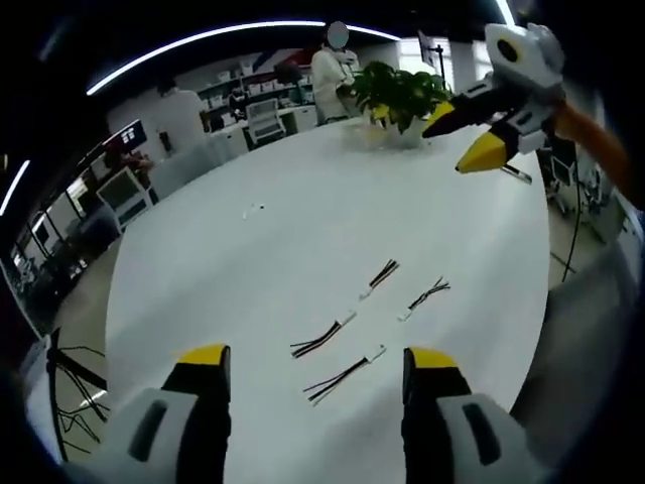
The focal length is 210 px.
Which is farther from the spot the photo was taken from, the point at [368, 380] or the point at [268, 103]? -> the point at [268, 103]
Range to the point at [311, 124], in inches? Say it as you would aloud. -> one hundred nineteen inches
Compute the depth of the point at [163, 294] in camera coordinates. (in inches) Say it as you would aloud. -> thirteen inches
